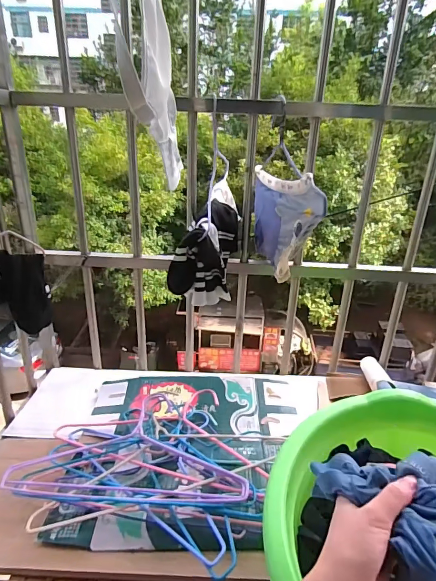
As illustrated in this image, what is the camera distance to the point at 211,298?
2.346 ft

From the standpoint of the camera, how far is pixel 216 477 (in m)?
0.586

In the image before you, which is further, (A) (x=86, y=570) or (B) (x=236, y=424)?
(B) (x=236, y=424)

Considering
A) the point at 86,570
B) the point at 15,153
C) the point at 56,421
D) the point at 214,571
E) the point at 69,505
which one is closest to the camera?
the point at 214,571

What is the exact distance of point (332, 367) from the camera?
2.952 ft

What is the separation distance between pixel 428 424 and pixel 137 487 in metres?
0.459

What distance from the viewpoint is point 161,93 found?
41.3cm

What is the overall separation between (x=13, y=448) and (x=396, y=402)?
672 mm

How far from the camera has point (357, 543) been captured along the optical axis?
288 millimetres

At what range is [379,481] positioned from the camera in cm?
32.5

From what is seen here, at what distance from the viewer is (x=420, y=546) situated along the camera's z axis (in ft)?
0.932

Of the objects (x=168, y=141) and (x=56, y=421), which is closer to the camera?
(x=168, y=141)

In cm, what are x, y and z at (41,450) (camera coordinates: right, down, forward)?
(-33.0, 30.1, 70.2)

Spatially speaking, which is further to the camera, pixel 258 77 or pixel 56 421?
pixel 56 421

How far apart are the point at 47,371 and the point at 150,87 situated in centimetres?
72.9

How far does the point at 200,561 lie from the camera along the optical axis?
475 millimetres

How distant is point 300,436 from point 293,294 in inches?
15.05

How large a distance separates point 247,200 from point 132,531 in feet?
1.994

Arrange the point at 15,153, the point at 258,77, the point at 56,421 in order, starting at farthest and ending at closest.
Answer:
the point at 56,421
the point at 15,153
the point at 258,77

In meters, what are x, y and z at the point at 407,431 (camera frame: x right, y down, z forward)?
(0.299, 0.223, 0.591)

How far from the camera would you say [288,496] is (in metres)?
0.450

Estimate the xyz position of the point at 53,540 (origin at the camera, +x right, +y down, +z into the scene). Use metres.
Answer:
(-0.238, 0.361, 0.542)

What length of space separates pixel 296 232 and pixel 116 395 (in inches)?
20.37
